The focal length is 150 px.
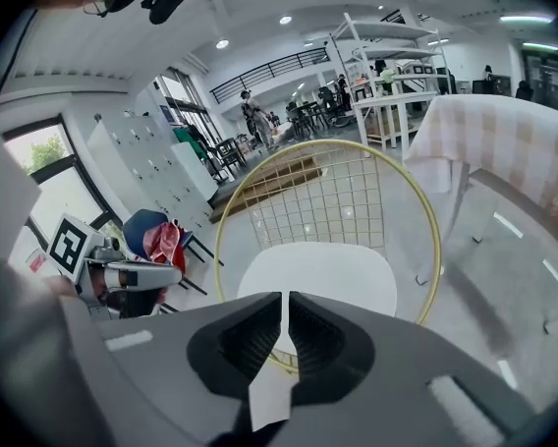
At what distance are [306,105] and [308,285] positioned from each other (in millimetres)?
3838

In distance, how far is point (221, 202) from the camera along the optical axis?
91.28 inches

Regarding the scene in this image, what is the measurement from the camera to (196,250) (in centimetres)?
168.2

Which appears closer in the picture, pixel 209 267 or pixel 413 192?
pixel 413 192

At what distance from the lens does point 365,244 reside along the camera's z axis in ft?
2.86

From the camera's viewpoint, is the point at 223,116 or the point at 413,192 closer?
the point at 413,192

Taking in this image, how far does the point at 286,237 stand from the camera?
4.092 feet

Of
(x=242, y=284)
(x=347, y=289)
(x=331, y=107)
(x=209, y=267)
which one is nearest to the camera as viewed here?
(x=347, y=289)

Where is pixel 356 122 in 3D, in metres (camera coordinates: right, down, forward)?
(1.613, -2.153, 2.560)

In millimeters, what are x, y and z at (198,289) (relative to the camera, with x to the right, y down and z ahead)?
(-640, 523, 1067)

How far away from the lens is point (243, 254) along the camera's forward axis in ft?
4.33

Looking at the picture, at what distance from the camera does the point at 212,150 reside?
2.99m

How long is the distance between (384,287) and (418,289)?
560 millimetres

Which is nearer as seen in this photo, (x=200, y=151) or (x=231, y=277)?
(x=231, y=277)

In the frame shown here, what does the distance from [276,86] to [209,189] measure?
443.4 centimetres

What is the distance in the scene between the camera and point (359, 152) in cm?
193.0

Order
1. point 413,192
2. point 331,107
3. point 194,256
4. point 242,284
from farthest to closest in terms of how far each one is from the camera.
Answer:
point 331,107 > point 194,256 > point 413,192 > point 242,284

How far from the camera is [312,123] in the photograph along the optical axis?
3361 millimetres

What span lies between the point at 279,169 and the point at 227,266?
60.94 inches

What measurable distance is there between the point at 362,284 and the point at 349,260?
0.237 ft

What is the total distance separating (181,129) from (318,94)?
376.9 centimetres

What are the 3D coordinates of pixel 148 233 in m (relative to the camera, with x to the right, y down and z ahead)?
(-1.074, 0.084, 1.021)

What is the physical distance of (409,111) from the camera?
4.699 feet
